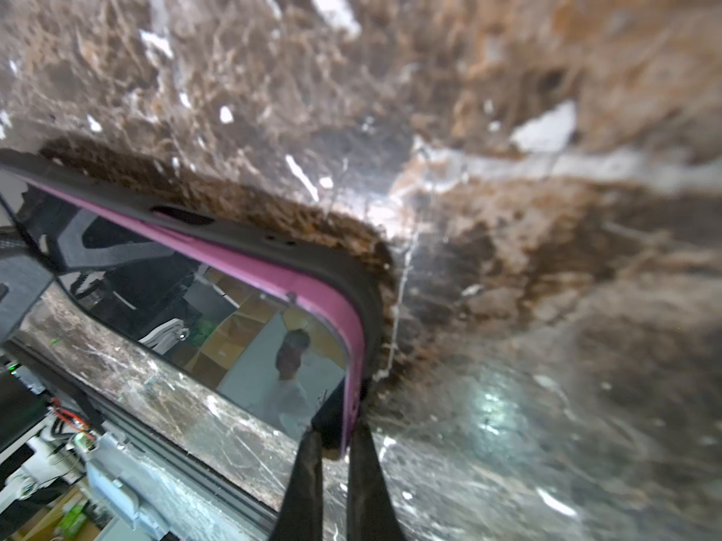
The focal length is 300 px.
* **the point at 164,169 z-depth:** 0.078 m
* **range to the point at 190,88:** 0.062 m
* **distance between the point at 286,158 and the point at 190,88:** 0.026 m
* **the point at 400,215 depth value:** 0.058 m
* **distance from the point at 164,169 to the point at 8,47:** 0.059 m
